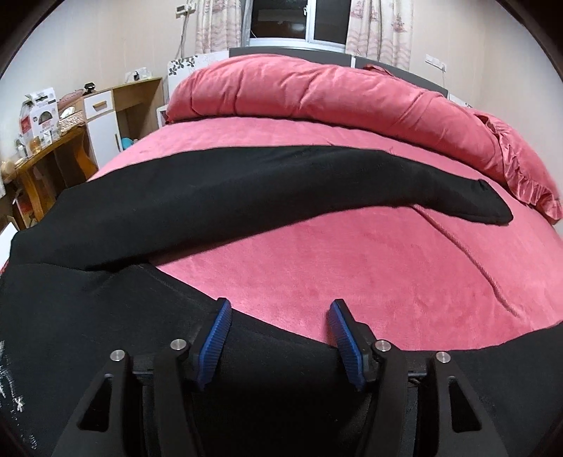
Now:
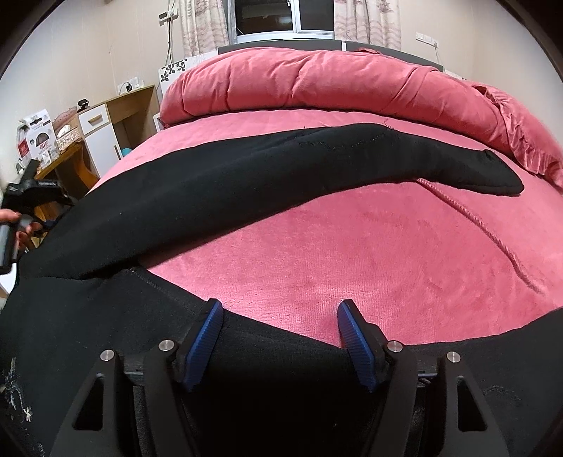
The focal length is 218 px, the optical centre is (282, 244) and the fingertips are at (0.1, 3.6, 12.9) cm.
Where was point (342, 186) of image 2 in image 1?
[346, 206]
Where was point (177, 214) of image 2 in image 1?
[191, 218]
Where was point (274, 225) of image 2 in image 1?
[283, 237]
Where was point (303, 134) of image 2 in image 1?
[310, 151]
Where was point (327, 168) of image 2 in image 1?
[334, 189]
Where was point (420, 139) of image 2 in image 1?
[419, 166]
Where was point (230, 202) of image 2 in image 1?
[243, 212]
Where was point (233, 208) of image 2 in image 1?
[245, 217]
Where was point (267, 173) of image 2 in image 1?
[279, 189]
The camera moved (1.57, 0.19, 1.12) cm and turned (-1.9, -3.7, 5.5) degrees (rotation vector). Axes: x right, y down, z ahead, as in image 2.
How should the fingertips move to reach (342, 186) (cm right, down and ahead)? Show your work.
In image 1: (346, 206)
Lens distortion: too large to triangulate
Depth ≈ 17.8 cm
Right of the camera ≈ 5.2 cm
Down from the camera ≈ -5.1 cm
From the fingertips = (right, down, depth) − fingertips = (5.2, -5.1, 17.8) − (0.1, 3.6, 12.9) = (5.1, -8.7, 4.9) cm
If I closed now, would that point be between the fingertips? no
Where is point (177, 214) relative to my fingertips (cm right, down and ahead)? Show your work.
In image 1: (191, 218)
Lens distortion: too large to triangulate
Depth ≈ 13.7 cm
Right of the camera ≈ -7.2 cm
Down from the camera ≈ -2.1 cm
From the fingertips = (right, down, depth) − fingertips = (-7.2, -2.1, 13.7) − (0.1, 3.6, 12.9) = (-7.3, -5.7, 0.8) cm
If I closed now, would that point be between the fingertips? no
